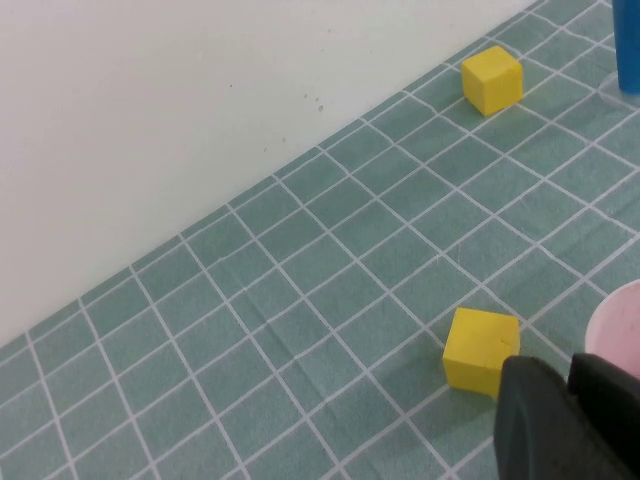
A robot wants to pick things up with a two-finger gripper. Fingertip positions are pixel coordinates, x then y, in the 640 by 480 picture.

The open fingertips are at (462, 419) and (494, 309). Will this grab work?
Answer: Yes

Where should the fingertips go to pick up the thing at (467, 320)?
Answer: [[436, 352], [536, 372]]

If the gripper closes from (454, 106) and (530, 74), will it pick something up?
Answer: Yes

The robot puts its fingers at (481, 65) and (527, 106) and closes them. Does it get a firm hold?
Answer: Yes

